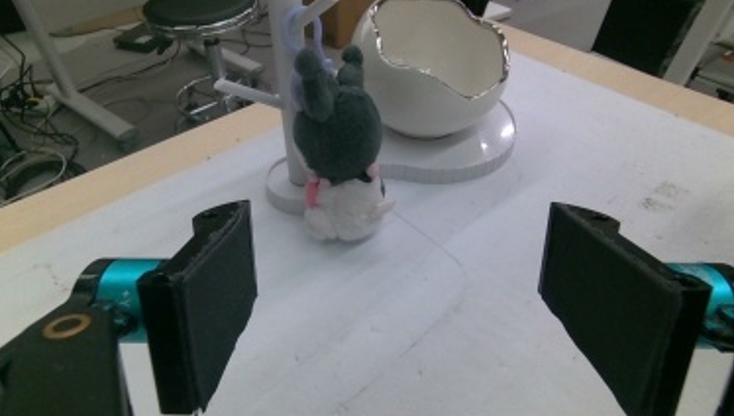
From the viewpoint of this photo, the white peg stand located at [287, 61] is 25.3 centimeters away.
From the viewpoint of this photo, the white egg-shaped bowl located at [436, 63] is 39.9 centimeters away.
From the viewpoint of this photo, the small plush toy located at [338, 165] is 26.8 centimeters away.
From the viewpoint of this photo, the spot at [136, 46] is 185.1 centimeters away.
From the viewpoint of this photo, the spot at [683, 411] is 23.1 centimeters away.
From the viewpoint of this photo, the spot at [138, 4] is 151.0 centimeters away.
